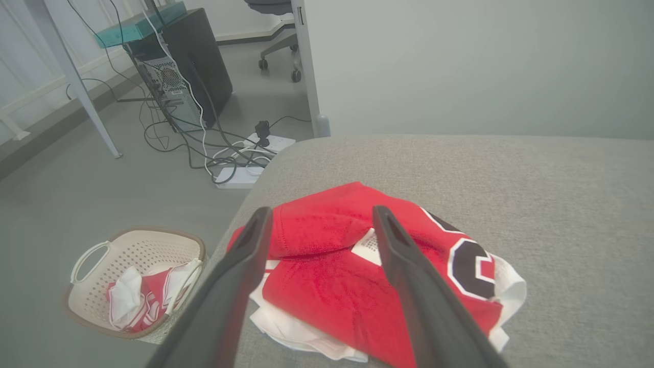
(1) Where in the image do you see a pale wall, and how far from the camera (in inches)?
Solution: column 460, row 61, 20.9 in
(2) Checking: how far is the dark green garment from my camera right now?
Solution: not visible
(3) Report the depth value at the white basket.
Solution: roughly 23.0 in
